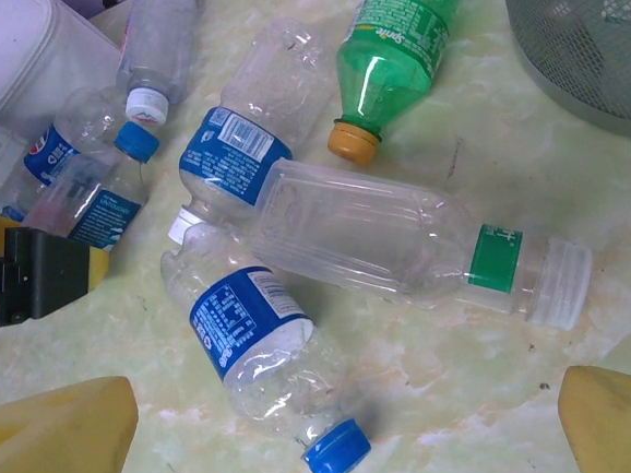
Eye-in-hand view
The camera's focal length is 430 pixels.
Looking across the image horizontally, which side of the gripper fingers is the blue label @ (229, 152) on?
Left.
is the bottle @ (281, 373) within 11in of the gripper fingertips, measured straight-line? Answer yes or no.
Yes.
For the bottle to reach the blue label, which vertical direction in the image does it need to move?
Up.
